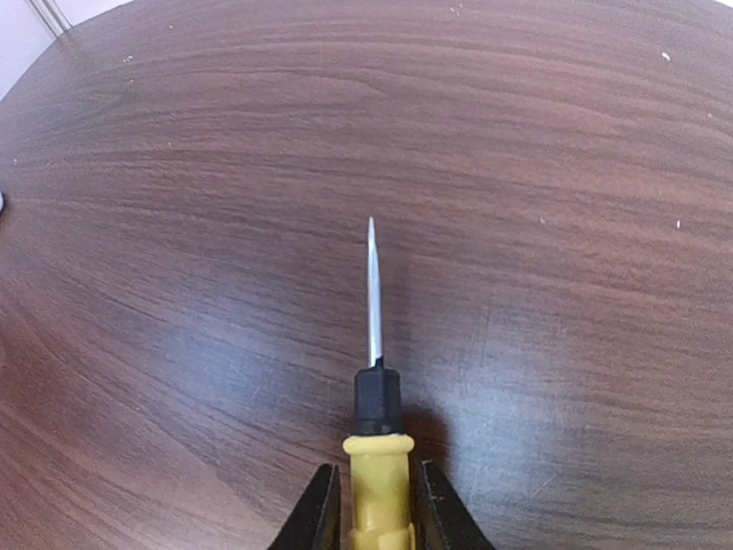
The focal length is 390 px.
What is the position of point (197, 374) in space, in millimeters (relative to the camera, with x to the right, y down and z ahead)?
(-63, 36, 127)

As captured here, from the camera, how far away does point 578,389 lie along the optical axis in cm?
10.6

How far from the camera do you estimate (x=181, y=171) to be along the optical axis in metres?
0.175

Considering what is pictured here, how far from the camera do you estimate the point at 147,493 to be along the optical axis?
0.109 metres

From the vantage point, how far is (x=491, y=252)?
13.1cm

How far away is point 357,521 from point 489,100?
0.569 ft

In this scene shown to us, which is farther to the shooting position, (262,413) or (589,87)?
(589,87)

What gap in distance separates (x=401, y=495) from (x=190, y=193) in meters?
0.154

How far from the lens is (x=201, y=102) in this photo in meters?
0.200

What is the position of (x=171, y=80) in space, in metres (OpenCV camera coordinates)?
(-0.139, -0.132, 0.221)

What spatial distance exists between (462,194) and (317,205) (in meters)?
0.056

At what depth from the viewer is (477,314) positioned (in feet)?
0.401

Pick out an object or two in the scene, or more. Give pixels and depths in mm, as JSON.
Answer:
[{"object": "screwdriver", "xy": [377, 448], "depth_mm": 85}]

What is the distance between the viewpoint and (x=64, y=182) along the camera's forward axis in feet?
0.648

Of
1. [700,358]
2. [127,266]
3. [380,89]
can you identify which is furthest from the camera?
[380,89]

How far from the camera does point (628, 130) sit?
0.146 metres

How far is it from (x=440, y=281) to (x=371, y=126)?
0.081 meters

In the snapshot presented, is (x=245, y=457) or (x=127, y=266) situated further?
(x=127, y=266)
